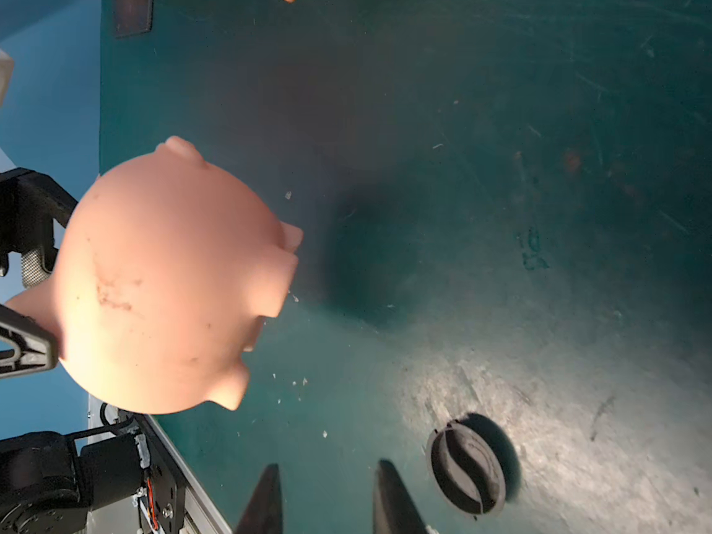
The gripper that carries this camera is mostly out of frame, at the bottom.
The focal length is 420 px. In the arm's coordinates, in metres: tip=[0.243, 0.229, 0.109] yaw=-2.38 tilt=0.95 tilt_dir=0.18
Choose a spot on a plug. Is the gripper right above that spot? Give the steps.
Plug: at (470, 465)
Going straight down, the gripper lands at: (520, 396)
Offset right in the image ≈ -0.019 m
Offset up in the image ≈ -0.032 m
Image right, in the arm's axes = (cos(yaw), sin(yaw)) = (cos(-2.38), sin(-2.38)) = (-0.724, -0.690)
Image up, in the arm's axes = (-sin(yaw), cos(yaw)) = (0.690, -0.724)
Move = offset right * image right + offset up * image up = -0.019 * (-0.724, -0.690) + (-0.032) * (0.690, -0.724) = (-0.008, 0.036) m
New position = tip + move = (0.243, 0.229) + (-0.008, 0.036) = (0.235, 0.265) m
Length of the move = sqrt((-0.008)^2 + 0.036^2) = 0.037 m
Lined up (within 0.02 m)? 0.037 >= 0.02, so no
